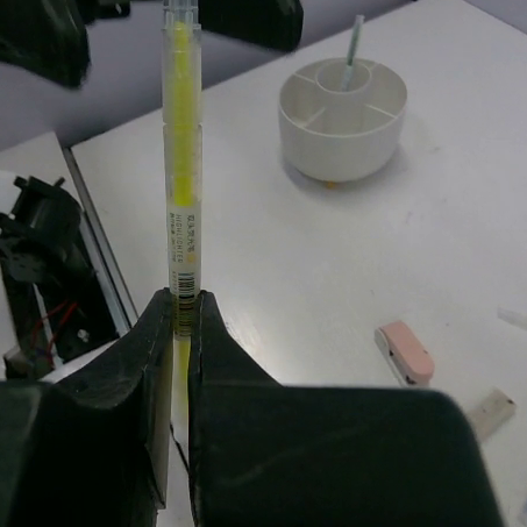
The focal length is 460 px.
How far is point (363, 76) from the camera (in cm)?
52.3
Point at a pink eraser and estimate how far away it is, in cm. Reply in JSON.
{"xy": [398, 341], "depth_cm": 42.1}
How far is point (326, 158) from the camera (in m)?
0.531
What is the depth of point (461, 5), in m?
0.760
